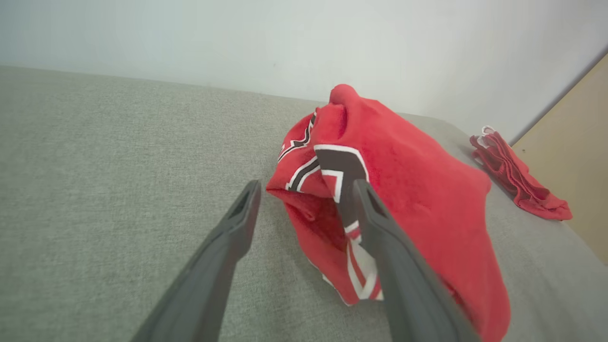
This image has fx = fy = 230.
Question: Give me the depth of the spot at pixel (442, 124). I need it in cm. Number only.
Answer: 55.0

Question: From this vantage point, how far off is the spot at pixel (534, 118) (cm)? Number only.
Answer: 95.5

Question: Is the spot at pixel (440, 236) in excess of 26 cm from the lens?
Answer: No.

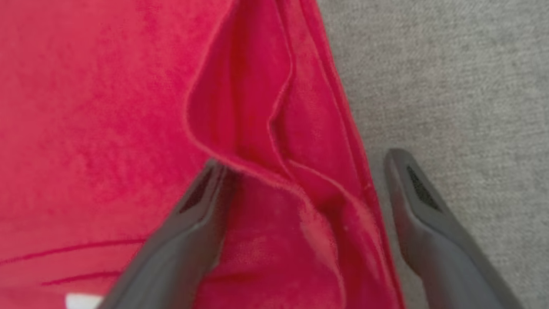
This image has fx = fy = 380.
Question: Give me the depth of the spot at pixel (499, 78). I need it in cm. Number only.
Answer: 9.1

Question: From this vantage point, how far off is the spot at pixel (140, 130) (cm)? Number only.
Answer: 10.9

Question: Is the spot at pixel (438, 153) in excess of 20 cm from the lens?
Answer: No.

